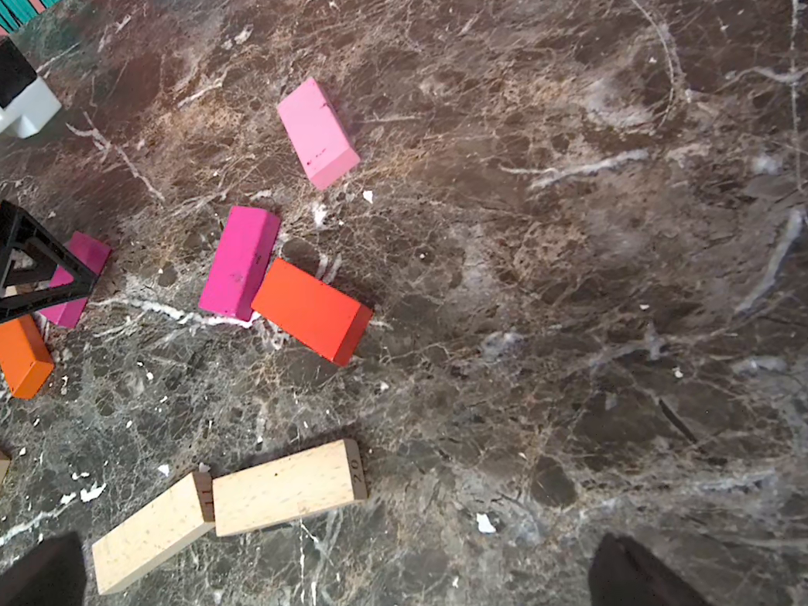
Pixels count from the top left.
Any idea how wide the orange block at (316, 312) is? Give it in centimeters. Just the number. 2.9
